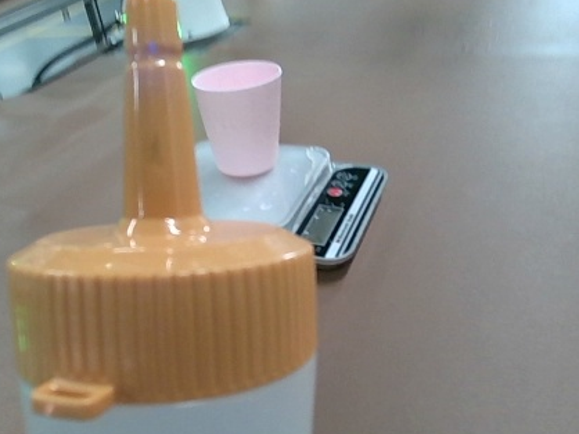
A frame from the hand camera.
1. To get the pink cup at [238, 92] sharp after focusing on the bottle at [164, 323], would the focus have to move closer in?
No.
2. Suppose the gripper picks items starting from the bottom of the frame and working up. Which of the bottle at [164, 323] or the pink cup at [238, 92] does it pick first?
The bottle.
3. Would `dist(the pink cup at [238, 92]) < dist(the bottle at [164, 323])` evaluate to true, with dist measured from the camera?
No.
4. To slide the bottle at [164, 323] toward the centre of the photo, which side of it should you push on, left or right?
Left.
